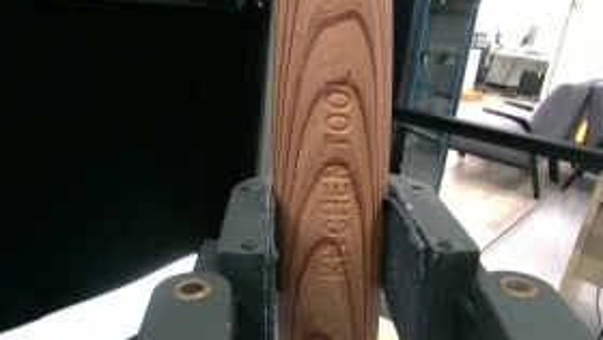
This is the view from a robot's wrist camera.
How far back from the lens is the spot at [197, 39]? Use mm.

around 1329 mm

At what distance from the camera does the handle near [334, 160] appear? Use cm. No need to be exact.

around 9 cm

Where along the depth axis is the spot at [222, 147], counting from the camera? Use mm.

around 1469 mm

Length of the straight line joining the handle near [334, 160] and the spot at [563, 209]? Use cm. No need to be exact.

around 323 cm

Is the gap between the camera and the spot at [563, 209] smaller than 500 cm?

yes

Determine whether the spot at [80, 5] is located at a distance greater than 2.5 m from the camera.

no

